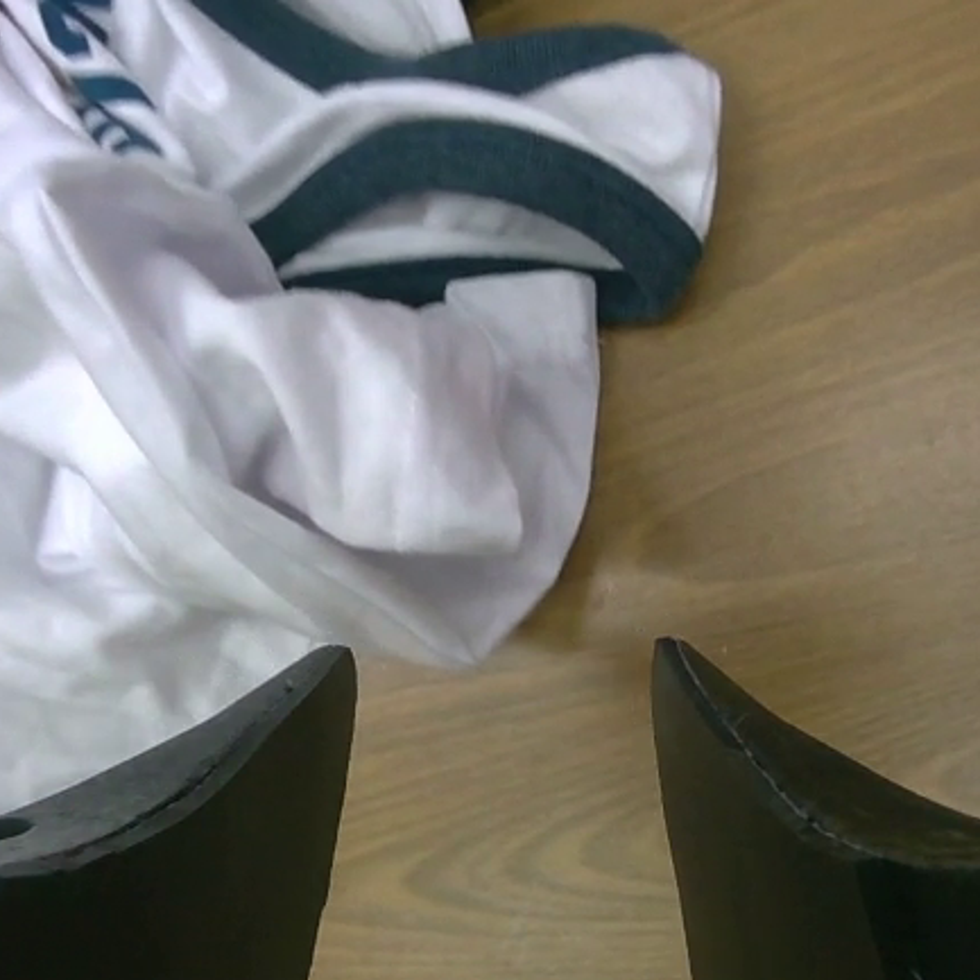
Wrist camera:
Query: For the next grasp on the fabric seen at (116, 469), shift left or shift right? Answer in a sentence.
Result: From the hand's current position, the fabric seen at (116, 469) is to the left.
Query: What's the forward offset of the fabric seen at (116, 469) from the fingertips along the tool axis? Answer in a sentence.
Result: Along the gripper's pointing direction, the fabric seen at (116, 469) lies ahead of the fingertips by 0.040 meters.
